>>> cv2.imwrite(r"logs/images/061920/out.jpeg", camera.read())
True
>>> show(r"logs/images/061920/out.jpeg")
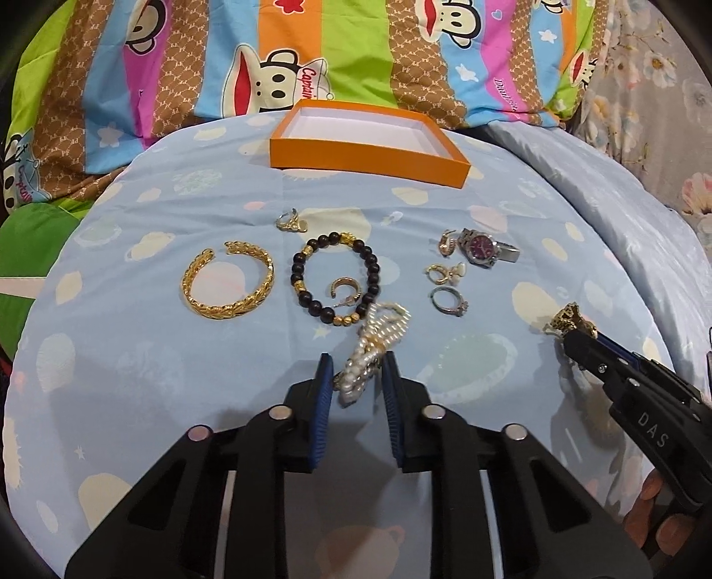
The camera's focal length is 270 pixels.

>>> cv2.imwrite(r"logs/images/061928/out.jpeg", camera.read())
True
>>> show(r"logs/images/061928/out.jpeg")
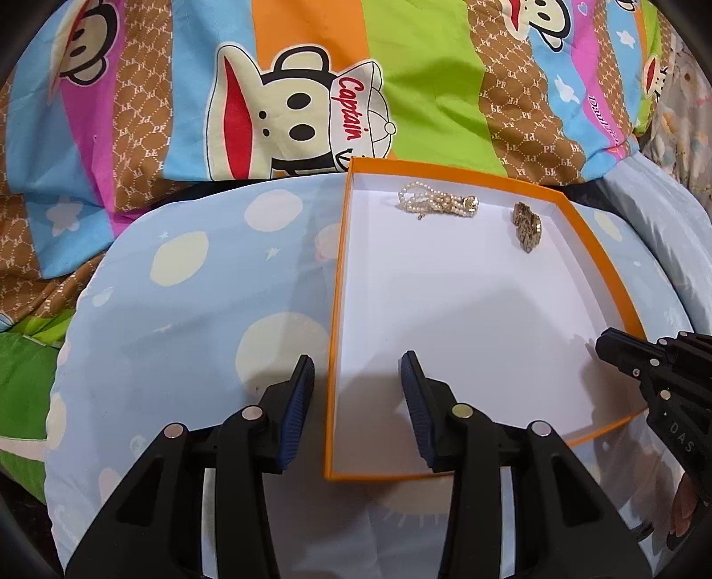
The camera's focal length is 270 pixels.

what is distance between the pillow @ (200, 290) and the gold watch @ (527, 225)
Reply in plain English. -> A string stretched from the pillow @ (200, 290) to the gold watch @ (527, 225) would measure 9.7 inches.
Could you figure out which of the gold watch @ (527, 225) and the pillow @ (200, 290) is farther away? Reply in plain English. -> Of the gold watch @ (527, 225) and the pillow @ (200, 290), the one with the larger depth is the gold watch.
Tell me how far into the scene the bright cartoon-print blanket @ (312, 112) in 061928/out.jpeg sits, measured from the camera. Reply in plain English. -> The bright cartoon-print blanket @ (312, 112) in 061928/out.jpeg sits 9.4 inches from the camera.
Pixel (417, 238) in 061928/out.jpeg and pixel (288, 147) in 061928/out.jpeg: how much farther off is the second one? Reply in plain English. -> The offset in depth of pixel (288, 147) in 061928/out.jpeg relative to pixel (417, 238) in 061928/out.jpeg is 2.4 inches.
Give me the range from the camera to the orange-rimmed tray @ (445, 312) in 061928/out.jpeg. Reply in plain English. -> The distance between the camera and the orange-rimmed tray @ (445, 312) in 061928/out.jpeg comes out to 5.9 inches.
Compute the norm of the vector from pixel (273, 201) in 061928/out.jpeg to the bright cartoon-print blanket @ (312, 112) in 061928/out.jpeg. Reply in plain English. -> The bright cartoon-print blanket @ (312, 112) in 061928/out.jpeg lies at a distance from pixel (273, 201) in 061928/out.jpeg of about 4.7 inches.
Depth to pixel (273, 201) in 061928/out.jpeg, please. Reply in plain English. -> Pixel (273, 201) in 061928/out.jpeg lies at roughly 8.2 inches from the camera.
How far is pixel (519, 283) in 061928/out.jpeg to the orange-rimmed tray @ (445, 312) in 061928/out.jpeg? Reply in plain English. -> Measured in 3D, the distance from pixel (519, 283) in 061928/out.jpeg to the orange-rimmed tray @ (445, 312) in 061928/out.jpeg is 2.6 inches.
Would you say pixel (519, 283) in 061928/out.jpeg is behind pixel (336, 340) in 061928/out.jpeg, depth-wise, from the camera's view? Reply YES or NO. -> YES
